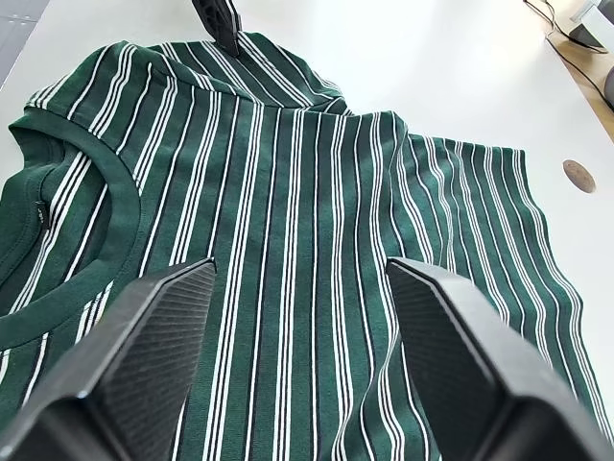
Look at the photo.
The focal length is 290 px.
Comparing the surface at (x=288, y=70) and the surface at (x=293, y=345), the smaller distance from the camera belongs to the surface at (x=293, y=345).
Along the camera's viewing axis, the surface at (x=37, y=94) is 19.3 cm out.
From the look of it, the surface at (x=525, y=96) is 38.1 cm from the camera.
From the camera's viewpoint, the closer of the surface at (x=413, y=438) and the surface at (x=123, y=98) is the surface at (x=413, y=438).
The surface at (x=88, y=82) lies at roughly 20.6 cm from the camera.
The actual distance between the surface at (x=293, y=345) and the surface at (x=525, y=96) is close to 44.2 cm.
